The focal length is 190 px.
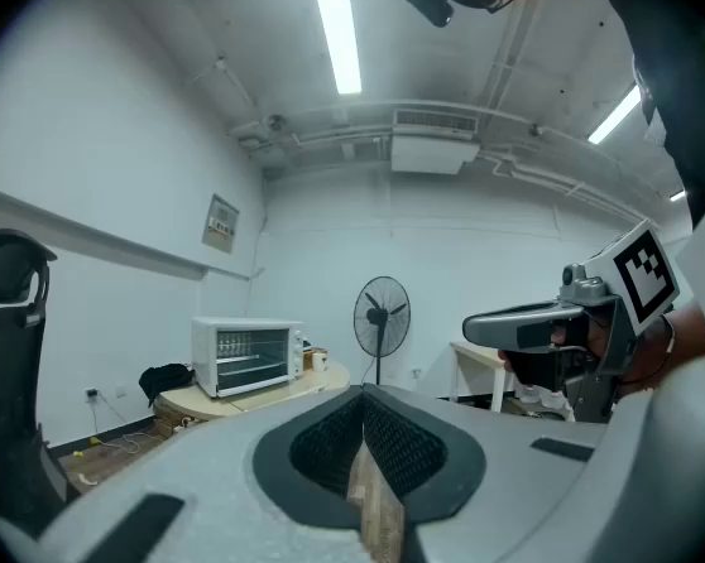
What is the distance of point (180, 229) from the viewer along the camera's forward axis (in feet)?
4.35

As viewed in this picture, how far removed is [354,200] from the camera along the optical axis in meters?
2.41

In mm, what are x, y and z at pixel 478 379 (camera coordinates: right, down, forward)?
(1493, 1151, 1854)

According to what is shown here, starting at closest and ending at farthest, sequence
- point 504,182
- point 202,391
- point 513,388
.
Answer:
point 202,391 → point 513,388 → point 504,182

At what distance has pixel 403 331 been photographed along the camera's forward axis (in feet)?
6.24

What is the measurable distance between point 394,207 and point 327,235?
920 mm

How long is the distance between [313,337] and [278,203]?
75.76 inches

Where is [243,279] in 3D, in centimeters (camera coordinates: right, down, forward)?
(-141.5, -3.4, 228.2)

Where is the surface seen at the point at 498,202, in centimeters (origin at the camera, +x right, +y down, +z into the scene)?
(199.4, -110.8, 215.1)

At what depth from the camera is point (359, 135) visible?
1.99m

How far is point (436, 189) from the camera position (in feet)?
7.48

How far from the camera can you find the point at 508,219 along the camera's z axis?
2.11 meters

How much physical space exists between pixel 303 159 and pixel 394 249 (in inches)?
70.54

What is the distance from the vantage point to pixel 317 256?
2.35 meters

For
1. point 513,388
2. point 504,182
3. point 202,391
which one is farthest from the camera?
point 504,182

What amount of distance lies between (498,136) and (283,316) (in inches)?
133.19

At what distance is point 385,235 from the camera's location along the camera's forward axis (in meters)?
2.28

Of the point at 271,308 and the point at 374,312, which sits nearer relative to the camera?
the point at 374,312

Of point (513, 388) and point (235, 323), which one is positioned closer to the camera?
point (235, 323)

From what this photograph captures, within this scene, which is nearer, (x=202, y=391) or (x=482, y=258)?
(x=202, y=391)

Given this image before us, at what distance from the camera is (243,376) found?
2.006 feet

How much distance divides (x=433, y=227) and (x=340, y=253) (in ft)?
3.93

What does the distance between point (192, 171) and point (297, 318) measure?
6.346ft
